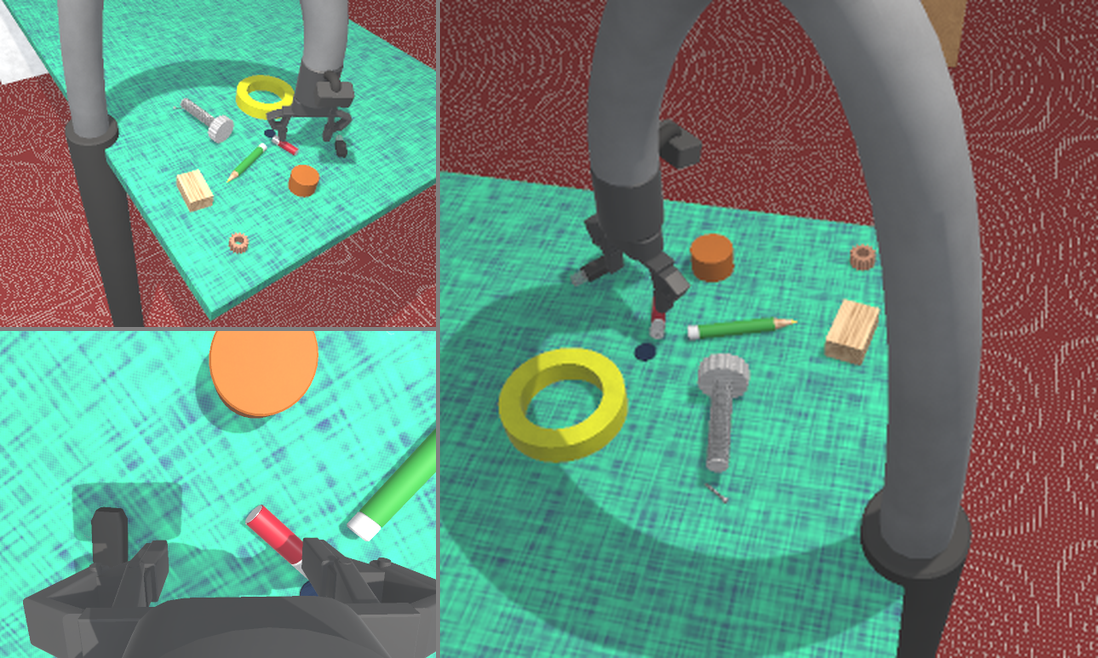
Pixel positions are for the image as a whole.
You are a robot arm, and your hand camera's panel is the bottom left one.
closer to camera: the battery near x=276, y=535 or the cylinder near x=262, y=369?

cylinder

Next, the distance between the cylinder near x=262, y=369 and the marker near x=396, y=490. [inches] Leave out the unit.

3.6

Please verify whether the lens is less than 3 in from the point at x=111, y=442.

no

Does the plug near x=110, y=536 lie beyond 10 in of the camera?

no

